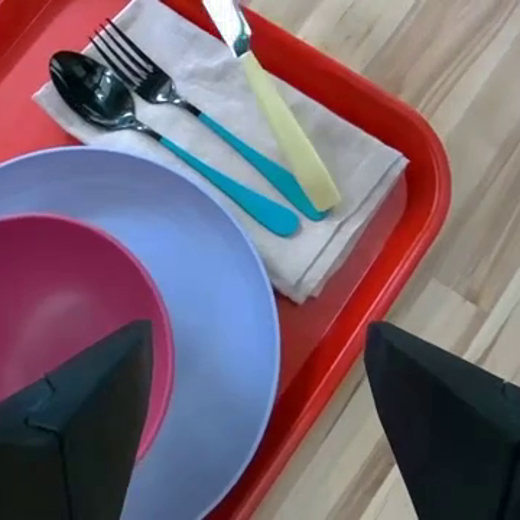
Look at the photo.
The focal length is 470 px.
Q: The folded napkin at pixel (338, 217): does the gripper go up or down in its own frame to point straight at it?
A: Shift down.
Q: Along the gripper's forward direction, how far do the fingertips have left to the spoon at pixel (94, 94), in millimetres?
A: 243mm ahead.
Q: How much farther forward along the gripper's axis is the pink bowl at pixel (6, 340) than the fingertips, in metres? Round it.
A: 0.15m forward.
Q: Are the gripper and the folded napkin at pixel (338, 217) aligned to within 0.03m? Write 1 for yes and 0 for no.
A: 0
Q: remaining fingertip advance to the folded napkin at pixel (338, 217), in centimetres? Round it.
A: Around 21cm to go.
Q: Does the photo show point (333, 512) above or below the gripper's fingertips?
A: Point (333, 512) appears below the gripper's fingertips in the photo.
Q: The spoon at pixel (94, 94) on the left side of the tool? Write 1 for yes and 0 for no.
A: 1
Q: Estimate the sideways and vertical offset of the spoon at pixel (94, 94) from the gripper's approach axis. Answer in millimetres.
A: You'd move 100mm left and 56mm up.
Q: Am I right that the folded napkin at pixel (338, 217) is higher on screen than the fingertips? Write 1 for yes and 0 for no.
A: 1.
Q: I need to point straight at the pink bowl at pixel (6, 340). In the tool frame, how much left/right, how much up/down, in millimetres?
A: The gripper should go 140mm left and 82mm down.
